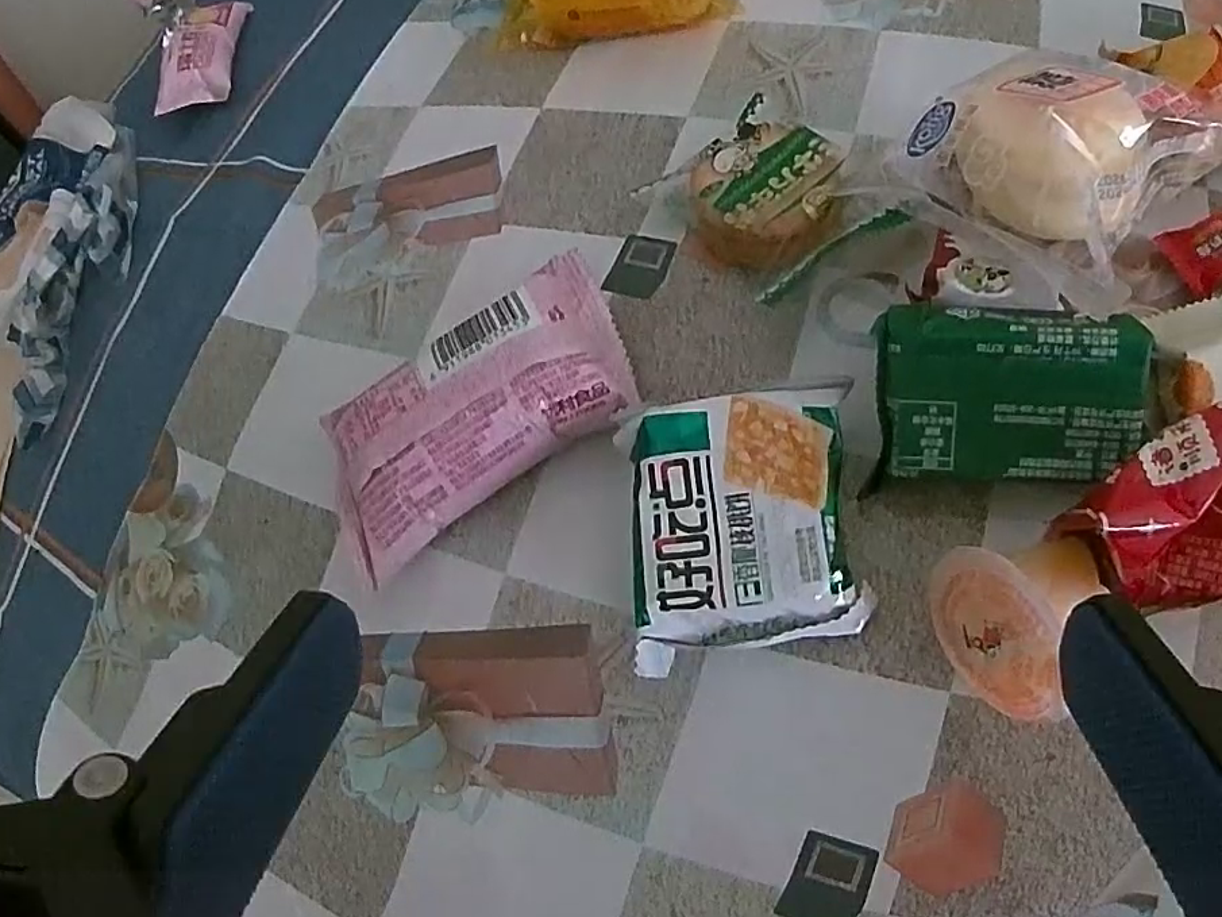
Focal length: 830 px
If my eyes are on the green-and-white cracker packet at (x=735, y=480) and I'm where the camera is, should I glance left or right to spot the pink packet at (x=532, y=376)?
left
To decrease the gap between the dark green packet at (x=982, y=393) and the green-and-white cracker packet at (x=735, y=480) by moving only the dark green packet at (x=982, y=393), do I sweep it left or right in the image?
left
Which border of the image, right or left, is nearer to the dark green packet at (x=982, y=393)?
right
